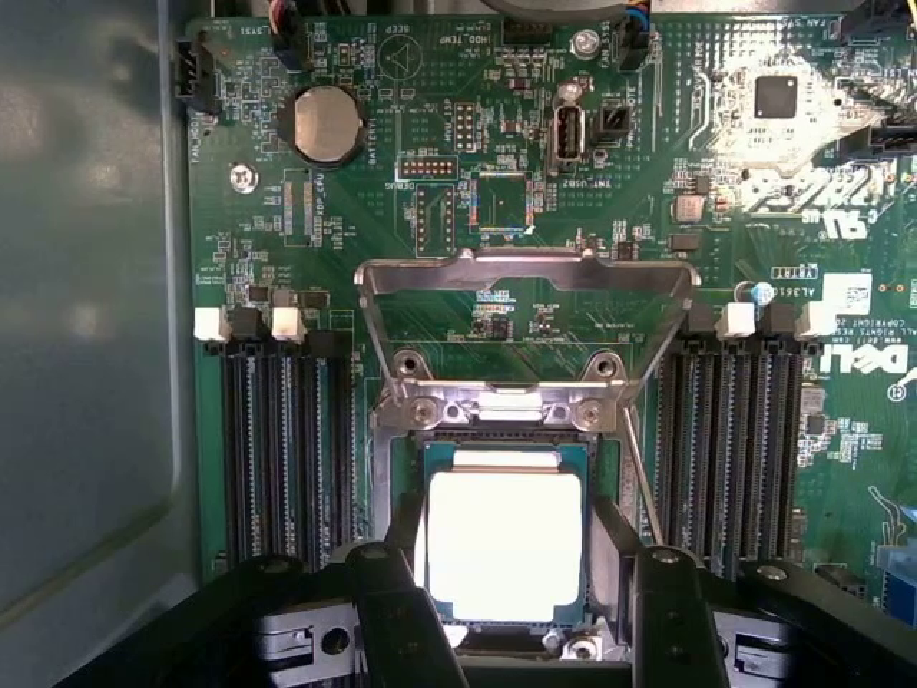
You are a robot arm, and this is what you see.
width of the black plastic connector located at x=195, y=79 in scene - 10 mm.
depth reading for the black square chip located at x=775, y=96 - 150 mm.
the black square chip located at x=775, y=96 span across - 11 mm.
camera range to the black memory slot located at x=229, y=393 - 158 mm.
